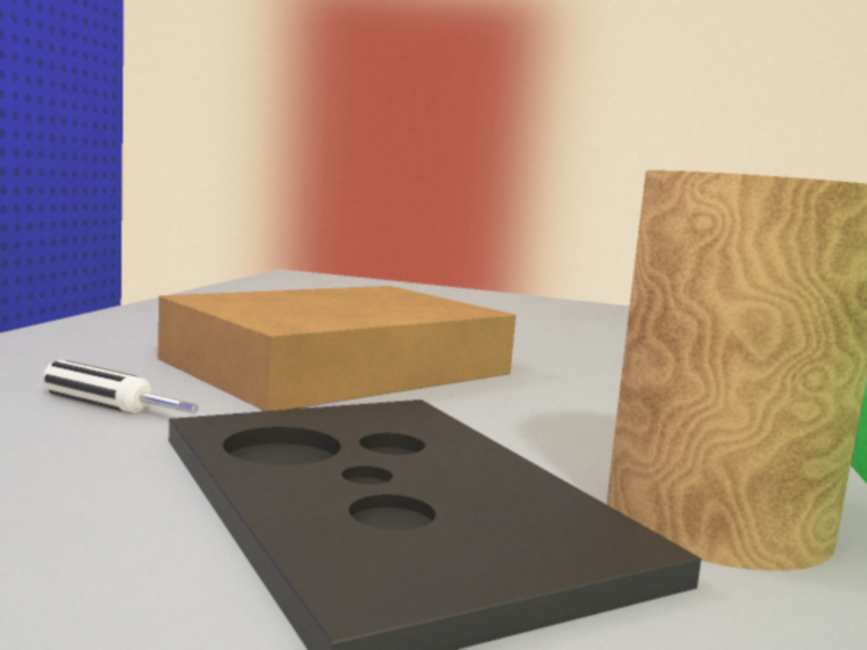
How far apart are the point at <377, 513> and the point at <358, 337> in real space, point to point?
19 cm

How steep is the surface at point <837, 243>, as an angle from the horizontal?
90 deg

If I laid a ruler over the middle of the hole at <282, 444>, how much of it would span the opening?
5 cm

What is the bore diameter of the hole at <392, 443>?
3 cm

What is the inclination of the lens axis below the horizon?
10 deg

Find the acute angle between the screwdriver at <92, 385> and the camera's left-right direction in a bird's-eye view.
25 deg

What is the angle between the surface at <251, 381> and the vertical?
0 deg

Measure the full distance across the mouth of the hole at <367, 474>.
2 cm

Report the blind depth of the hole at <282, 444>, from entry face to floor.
1 cm

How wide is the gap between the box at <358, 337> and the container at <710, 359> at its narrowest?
18 cm

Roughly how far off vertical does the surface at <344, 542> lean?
90 deg

